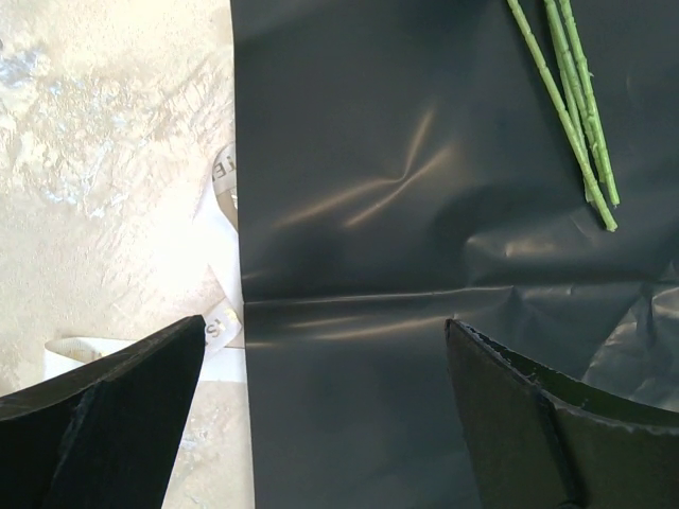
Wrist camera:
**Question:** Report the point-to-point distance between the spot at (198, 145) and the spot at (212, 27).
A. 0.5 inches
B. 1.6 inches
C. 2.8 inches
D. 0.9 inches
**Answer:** C.

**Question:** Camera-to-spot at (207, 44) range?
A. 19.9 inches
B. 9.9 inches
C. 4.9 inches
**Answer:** B.

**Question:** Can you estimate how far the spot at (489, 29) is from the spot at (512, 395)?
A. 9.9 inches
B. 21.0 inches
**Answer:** A.

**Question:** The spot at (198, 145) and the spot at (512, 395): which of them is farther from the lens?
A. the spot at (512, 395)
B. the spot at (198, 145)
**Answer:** B.

